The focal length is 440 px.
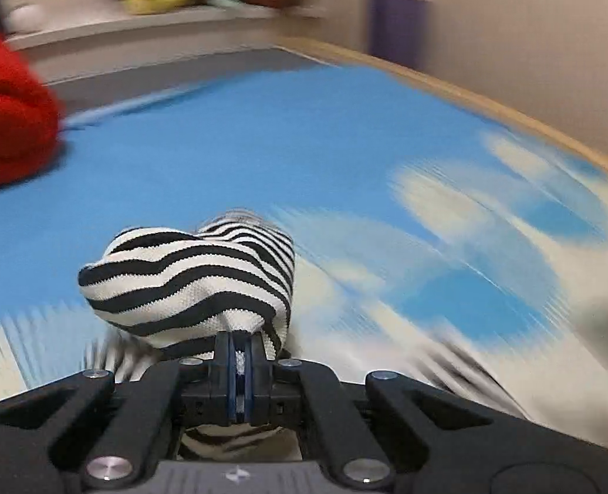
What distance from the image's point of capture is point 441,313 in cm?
41.4

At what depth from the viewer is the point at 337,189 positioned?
592 millimetres

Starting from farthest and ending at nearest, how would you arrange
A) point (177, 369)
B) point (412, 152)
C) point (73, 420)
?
1. point (412, 152)
2. point (177, 369)
3. point (73, 420)

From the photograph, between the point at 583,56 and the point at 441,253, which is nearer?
the point at 441,253

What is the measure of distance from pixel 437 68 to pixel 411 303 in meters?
1.168

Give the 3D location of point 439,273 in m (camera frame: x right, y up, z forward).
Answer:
(0.151, -0.029, 0.466)

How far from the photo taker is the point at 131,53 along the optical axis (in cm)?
100.3

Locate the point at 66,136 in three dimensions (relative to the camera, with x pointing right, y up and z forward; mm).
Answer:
(-416, 198, 673)

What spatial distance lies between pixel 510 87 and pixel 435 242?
3.079 feet

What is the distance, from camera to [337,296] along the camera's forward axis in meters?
0.422

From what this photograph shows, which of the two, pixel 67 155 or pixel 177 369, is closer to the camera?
pixel 177 369

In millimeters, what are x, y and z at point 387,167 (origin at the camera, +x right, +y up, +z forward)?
(131, 122, 662)

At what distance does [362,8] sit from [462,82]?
0.409m

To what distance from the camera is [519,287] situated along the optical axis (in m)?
0.456

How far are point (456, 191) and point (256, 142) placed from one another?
0.325 meters

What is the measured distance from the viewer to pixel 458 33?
121.8 cm

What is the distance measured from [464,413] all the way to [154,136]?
0.704 metres

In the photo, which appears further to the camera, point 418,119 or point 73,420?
point 418,119

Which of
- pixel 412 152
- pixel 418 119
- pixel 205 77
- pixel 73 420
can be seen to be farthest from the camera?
pixel 205 77

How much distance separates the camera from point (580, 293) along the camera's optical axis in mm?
454

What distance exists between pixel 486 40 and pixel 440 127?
59.2 cm

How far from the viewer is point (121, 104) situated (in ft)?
2.518

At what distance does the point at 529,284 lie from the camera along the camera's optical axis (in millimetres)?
463
